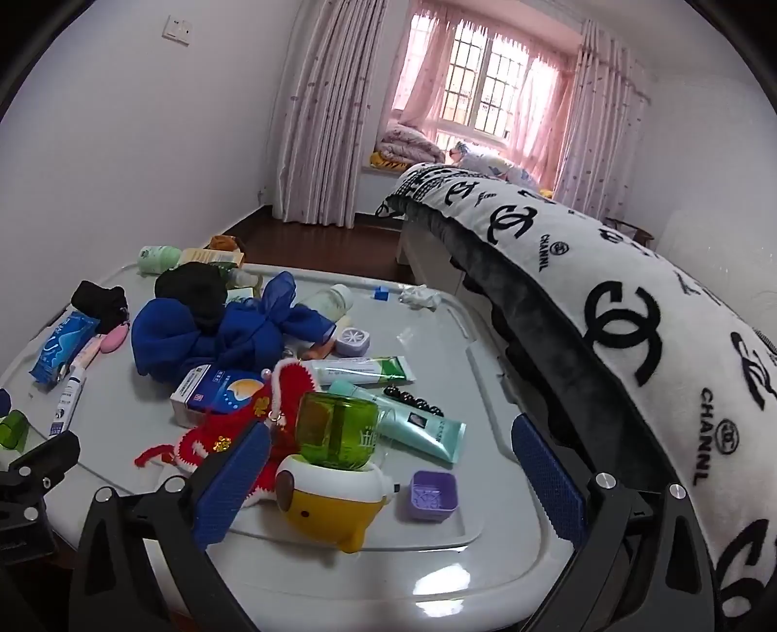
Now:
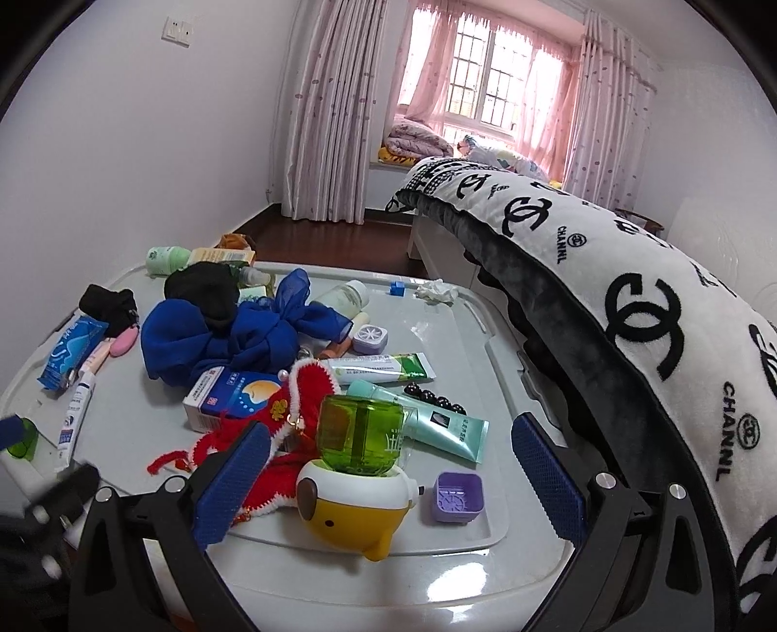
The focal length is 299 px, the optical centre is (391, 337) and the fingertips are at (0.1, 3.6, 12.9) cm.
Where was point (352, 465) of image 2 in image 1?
[329, 459]
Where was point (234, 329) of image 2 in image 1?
[221, 329]
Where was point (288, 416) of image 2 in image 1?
[269, 413]
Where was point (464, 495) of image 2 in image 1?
[439, 493]
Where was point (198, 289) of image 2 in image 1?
[188, 289]
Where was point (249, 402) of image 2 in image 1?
[234, 399]
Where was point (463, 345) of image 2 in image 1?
[444, 349]
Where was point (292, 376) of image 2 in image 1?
[275, 374]
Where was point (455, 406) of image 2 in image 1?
[433, 408]
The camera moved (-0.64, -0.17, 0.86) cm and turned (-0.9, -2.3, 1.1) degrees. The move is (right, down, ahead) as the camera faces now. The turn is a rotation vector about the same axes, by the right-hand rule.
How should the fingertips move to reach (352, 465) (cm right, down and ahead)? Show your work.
Same point in image 1: (329, 459)
Lens distortion: small
Corrected for the turn = (329, 459) rotated by (0.9, 2.3, -1.1) degrees = (344, 454)
Parallax in y = 454 - 465 = -11 px
Pixels from centre = 454 - 337 = 117 px
Depth = (focal length * move down - pixels from centre * move ahead) / parallax = (299 * (-0.17) - 117 * 0.86) / (-11) = (-50.83 - 100.62) / (-11) = -151.45 / (-11) = 13.8 cm
Right of the camera ~ -1.9 cm
Down from the camera ~ 6.3 cm
From the fingertips = (right, down, depth) - fingertips = (-1.9, 6.3, 13.8) - (0.1, 3.6, 12.9) = (-2.0, 2.7, 0.9) cm
Between the fingers? no
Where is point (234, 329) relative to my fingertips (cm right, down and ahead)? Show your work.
Same point in image 1: (221, 329)
Lens distortion: too large to triangulate
Estimated depth ~ 22.1 cm
Right of the camera ~ -12.8 cm
Down from the camera ~ -0.6 cm
From the fingertips = (right, down, depth) - fingertips = (-12.8, -0.6, 22.1) - (0.1, 3.6, 12.9) = (-12.9, -4.2, 9.2) cm
Between the fingers? no
